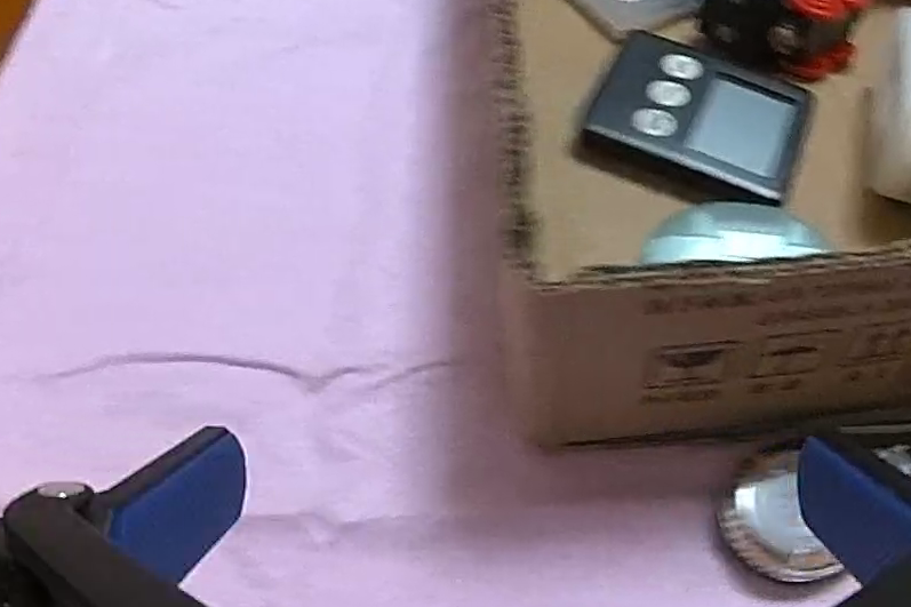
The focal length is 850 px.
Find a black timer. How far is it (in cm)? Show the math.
Location: (680, 113)
Edge pixels: (599, 85), (799, 156)
Apparent size = √((799 - 599)² + (156 - 85)²) = 212 px
True size ≈ 6.7 cm
Depth = focal length · true size / apparent size = 850 · 6.7 / 212 = 26.9 cm
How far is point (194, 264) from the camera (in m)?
0.256
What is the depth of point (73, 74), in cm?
31.6
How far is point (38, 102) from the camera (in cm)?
30.6
